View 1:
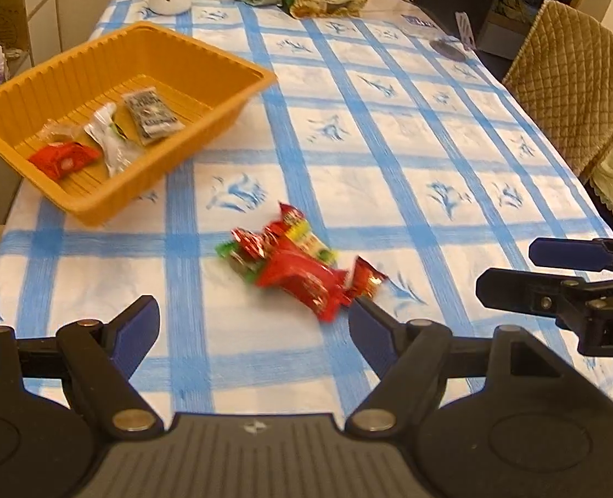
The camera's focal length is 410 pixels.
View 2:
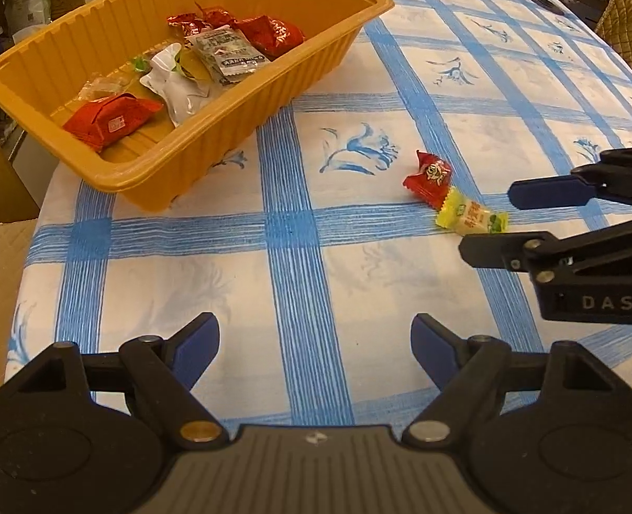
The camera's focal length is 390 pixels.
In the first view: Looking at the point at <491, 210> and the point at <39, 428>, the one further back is the point at <491, 210>.
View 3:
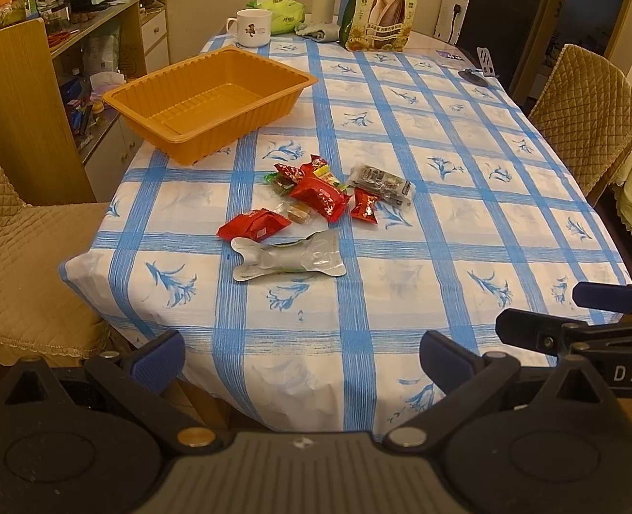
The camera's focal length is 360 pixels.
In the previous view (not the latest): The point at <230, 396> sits 170 millimetres from the camera.
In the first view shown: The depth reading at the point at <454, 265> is 399 millimetres.
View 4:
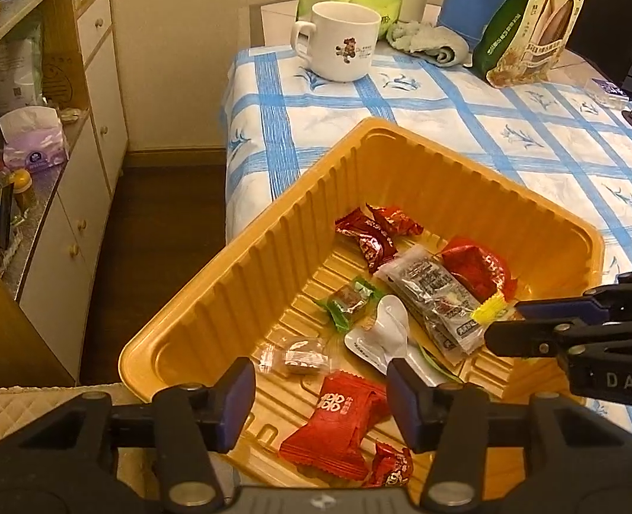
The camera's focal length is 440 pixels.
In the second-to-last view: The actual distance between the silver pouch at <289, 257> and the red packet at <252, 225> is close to 53 millimetres.
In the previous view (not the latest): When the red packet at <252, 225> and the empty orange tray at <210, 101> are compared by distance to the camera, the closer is the red packet.
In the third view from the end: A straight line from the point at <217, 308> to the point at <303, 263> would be 52 millimetres long.
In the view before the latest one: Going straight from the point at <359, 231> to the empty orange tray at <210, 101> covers 360 millimetres.
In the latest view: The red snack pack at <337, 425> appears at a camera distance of 218 millimetres.
